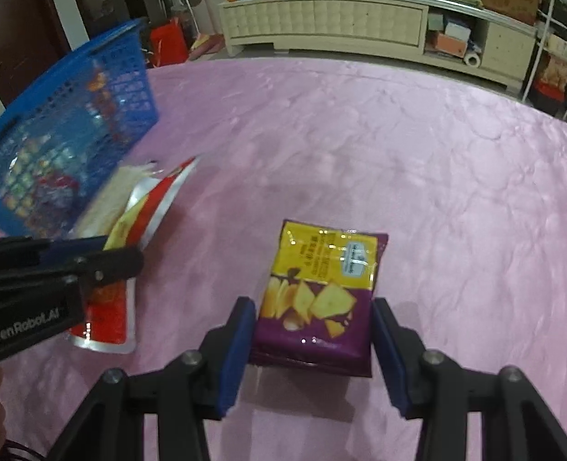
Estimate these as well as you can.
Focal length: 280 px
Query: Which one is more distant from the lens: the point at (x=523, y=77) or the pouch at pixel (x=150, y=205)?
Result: The point at (x=523, y=77) lies farther out.
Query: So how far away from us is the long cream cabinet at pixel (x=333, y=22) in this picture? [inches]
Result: That's 43.2in.
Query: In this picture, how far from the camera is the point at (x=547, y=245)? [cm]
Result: The camera is 14.3cm from the point at (x=547, y=245).
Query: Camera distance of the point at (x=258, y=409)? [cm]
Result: The point at (x=258, y=409) sits about 12.8cm away.
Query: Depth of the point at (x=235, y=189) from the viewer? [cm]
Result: It's roughly 21.7cm from the lens.
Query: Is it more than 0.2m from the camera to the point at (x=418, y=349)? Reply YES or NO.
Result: NO.
